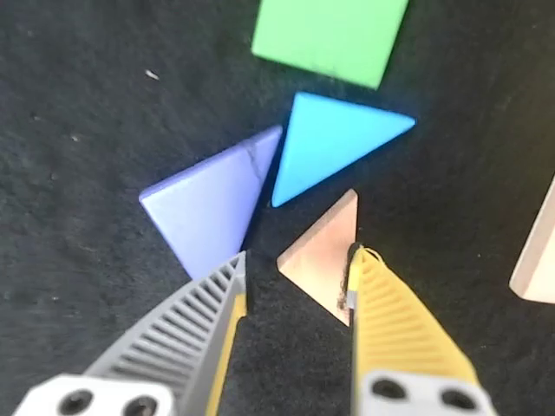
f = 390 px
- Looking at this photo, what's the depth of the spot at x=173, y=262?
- It's 13.4 centimeters away.
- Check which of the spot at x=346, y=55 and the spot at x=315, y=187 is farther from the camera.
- The spot at x=315, y=187.
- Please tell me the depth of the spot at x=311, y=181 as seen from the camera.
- That's 11.4 centimeters.
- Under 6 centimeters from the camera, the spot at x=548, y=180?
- No
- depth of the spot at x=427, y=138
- The depth is 11.9 centimeters.
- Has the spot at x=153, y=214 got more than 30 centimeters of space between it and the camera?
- No
